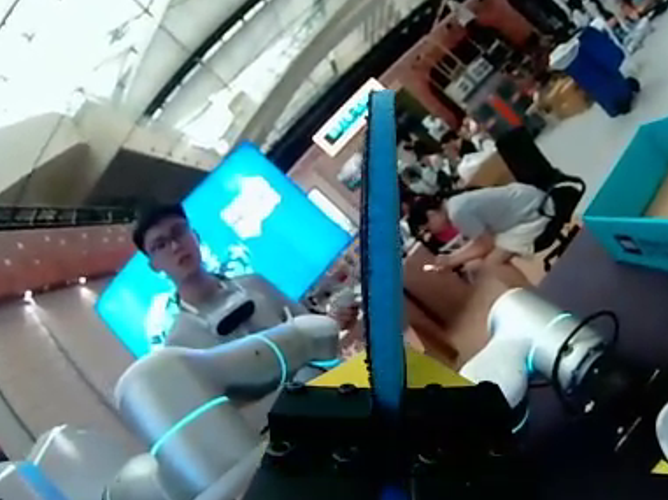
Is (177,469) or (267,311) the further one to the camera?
(267,311)

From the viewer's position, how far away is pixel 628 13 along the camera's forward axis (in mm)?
3227

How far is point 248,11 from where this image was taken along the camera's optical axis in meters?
4.937

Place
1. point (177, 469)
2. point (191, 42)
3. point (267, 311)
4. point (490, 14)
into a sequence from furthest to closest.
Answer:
point (490, 14)
point (191, 42)
point (267, 311)
point (177, 469)

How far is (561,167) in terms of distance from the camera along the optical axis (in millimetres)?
3255

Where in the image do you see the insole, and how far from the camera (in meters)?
(384, 237), 0.090 meters

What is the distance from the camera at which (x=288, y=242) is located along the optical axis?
5.036 ft

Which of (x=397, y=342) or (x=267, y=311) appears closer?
(x=397, y=342)

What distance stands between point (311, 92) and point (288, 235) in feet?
19.810

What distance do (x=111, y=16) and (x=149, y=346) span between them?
421.8 centimetres

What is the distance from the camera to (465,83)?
4.950 meters

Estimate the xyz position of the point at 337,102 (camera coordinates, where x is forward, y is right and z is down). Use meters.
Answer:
(6.860, 0.013, -2.874)

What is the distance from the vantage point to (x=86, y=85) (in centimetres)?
376.0

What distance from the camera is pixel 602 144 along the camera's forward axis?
2.671m

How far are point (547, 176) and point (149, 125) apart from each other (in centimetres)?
553.1

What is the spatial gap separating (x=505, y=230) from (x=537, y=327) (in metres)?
1.579

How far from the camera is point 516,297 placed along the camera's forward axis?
0.511 metres

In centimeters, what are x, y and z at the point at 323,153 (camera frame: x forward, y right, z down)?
(690.5, -22.5, -183.0)
